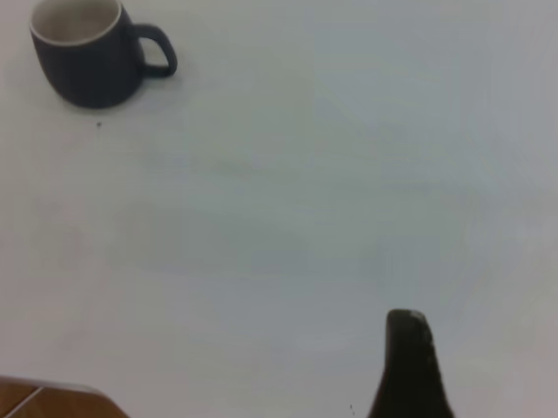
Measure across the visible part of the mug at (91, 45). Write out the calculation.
Physical span ≈ 9.3 cm
Opposite edges: (44, 71), (133, 23)
Span in pixels = √((133 − 44)² + (71 − 23)²) = 101 px
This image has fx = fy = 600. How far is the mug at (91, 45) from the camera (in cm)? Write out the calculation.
Depth = focal length × physical span ÷ span in pixels = 600 × 9.3 ÷ 101 = 55.2 cm
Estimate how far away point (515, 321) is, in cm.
48.0
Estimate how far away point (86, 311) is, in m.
0.481
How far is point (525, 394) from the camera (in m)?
0.451
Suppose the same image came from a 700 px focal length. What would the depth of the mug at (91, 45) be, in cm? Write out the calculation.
Depth = focal length × physical span ÷ span in pixels = 700 × 9.3 ÷ 101 = 64.5 cm
